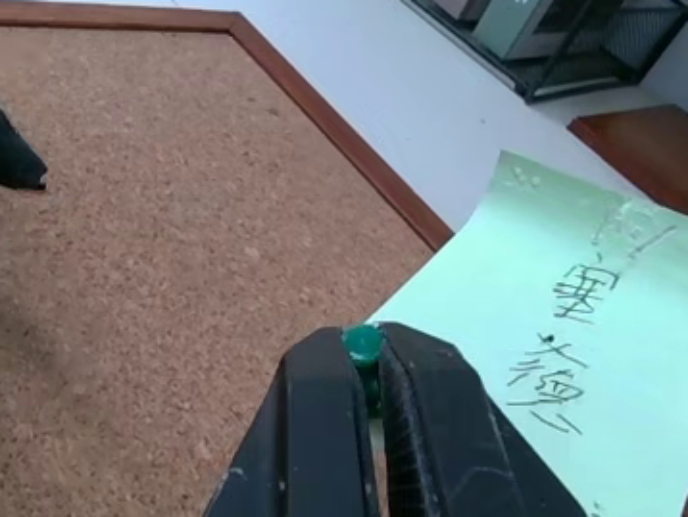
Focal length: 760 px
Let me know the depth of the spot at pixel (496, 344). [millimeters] 130 millimeters
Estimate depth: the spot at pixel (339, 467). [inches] 2.6 inches
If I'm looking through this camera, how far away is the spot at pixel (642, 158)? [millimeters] 465 millimeters
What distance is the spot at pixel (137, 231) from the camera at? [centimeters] 24.2 centimeters
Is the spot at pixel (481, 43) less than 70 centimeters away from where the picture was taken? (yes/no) yes
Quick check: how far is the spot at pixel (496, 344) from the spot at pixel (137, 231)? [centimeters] 14.8 centimeters
